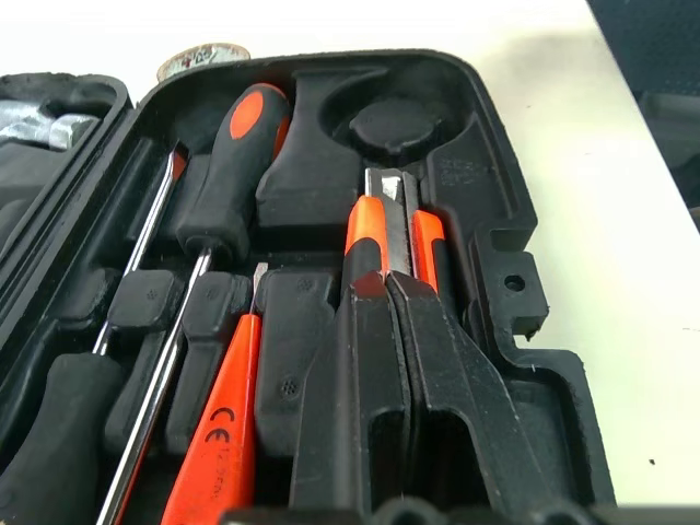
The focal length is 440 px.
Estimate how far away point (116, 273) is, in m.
0.131
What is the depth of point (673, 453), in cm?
10.1
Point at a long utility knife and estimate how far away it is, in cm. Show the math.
Pixel: (383, 224)
Edges: (349, 226), (445, 239)
Apparent span = √((445 − 349)² + (239 − 226)²) = 97 px
True span ≈ 2.9 cm
Distance = focal length × true span / apparent span = 440 × 2.9 / 97 = 13.2 cm
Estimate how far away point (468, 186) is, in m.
0.132
